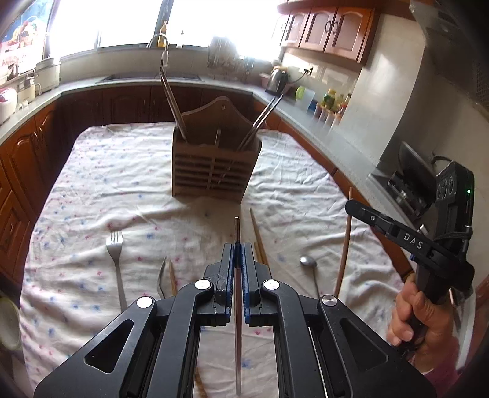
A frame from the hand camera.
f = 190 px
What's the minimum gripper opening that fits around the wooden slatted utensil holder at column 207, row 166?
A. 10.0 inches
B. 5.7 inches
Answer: B
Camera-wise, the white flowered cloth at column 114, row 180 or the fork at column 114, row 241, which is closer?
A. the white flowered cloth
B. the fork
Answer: B
